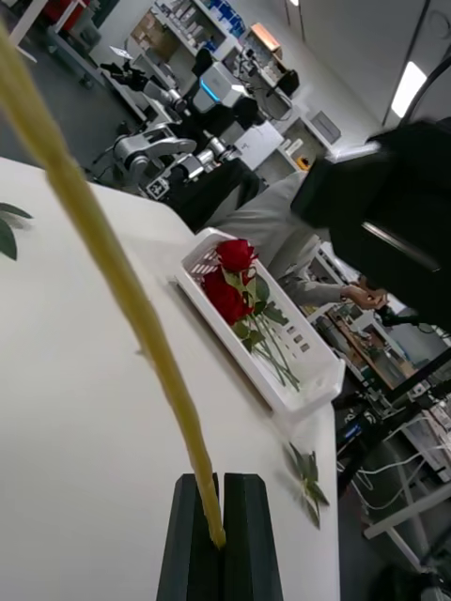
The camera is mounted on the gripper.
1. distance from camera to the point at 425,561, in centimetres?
Maybe 244.7 cm.
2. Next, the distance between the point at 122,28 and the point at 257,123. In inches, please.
About 215.2 in apart.
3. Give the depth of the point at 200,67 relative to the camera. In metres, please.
The camera is 2.083 m from the point at 200,67.
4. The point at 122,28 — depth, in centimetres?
The depth is 591.6 cm.
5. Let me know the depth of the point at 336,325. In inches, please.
Maybe 113.5 in.
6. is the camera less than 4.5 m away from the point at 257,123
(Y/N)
Y.
